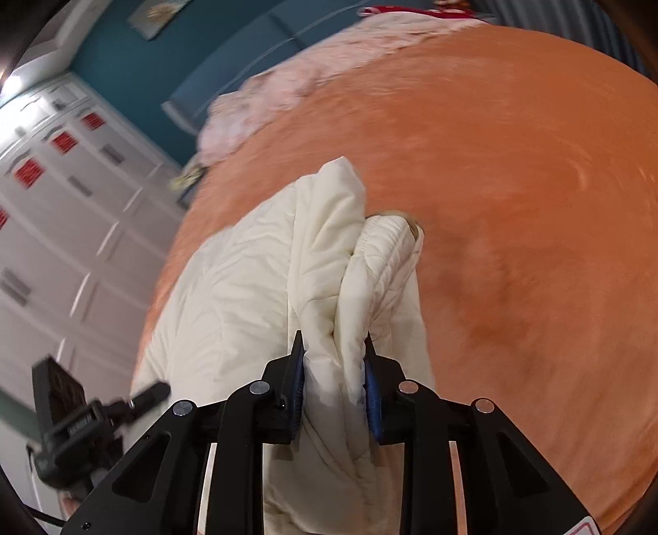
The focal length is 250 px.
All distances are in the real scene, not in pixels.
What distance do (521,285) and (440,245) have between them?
0.090m

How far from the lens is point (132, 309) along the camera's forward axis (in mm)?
1083

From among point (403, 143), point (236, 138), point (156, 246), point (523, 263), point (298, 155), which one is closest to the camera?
point (523, 263)

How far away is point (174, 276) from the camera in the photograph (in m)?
0.644

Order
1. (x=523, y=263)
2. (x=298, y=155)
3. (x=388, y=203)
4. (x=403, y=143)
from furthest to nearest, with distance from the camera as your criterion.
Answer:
(x=298, y=155)
(x=403, y=143)
(x=388, y=203)
(x=523, y=263)

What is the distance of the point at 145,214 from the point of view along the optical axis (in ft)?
4.505

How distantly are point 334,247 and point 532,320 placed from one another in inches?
5.96

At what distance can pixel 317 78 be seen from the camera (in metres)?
0.926

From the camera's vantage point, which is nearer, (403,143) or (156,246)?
(403,143)

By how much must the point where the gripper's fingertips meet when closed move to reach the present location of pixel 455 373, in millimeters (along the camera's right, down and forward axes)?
(91, 34, 29)

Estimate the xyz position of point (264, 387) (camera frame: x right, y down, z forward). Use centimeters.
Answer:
(-2.1, 3.6, 7.4)

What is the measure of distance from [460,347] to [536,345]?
2.38 inches

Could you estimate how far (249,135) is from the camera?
110.1 cm

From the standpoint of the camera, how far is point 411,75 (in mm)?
503

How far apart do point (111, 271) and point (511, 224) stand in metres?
1.608

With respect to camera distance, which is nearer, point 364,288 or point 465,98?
point 364,288

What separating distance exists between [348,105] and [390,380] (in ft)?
2.339

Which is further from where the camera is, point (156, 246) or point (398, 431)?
point (156, 246)

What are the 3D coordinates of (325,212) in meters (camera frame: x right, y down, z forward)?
(-0.001, -0.034, 0.134)

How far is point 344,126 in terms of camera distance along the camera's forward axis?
51.0cm

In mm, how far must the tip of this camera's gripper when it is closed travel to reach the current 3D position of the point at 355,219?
67

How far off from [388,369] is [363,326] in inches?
0.84

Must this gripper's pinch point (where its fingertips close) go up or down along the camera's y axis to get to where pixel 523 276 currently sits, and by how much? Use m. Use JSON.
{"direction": "up", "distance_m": 0.036}

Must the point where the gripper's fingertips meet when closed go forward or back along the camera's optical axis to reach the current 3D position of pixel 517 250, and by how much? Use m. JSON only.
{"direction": "forward", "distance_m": 0.041}

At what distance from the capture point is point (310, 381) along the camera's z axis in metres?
0.090

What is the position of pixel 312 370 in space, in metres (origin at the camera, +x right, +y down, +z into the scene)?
(-0.006, 0.036, 0.091)

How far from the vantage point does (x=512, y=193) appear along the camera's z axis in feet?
0.655
